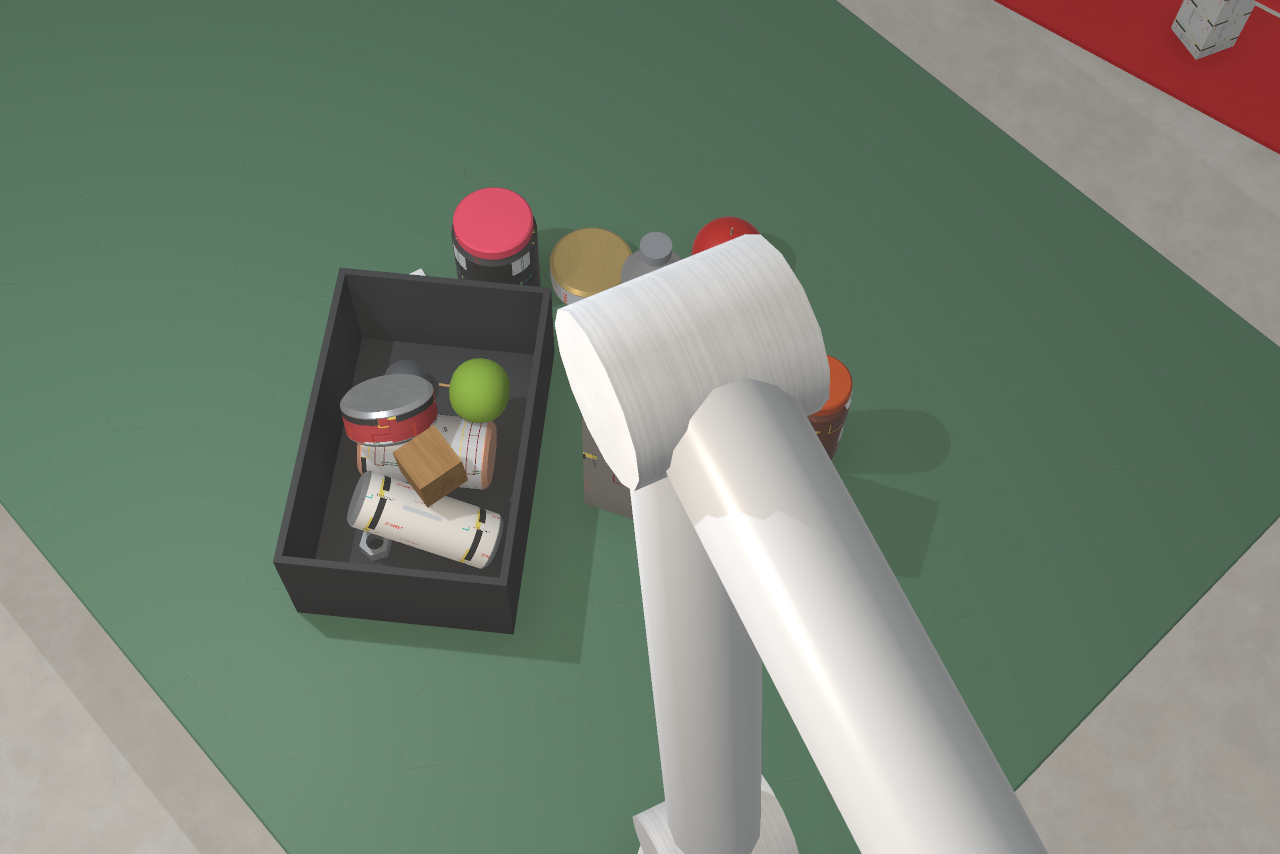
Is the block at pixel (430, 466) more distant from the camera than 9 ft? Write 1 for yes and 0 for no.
0
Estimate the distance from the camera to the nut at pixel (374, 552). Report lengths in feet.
around 4.7 ft
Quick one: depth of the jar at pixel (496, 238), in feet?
around 4.8 ft
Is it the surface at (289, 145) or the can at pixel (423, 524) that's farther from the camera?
the surface at (289, 145)
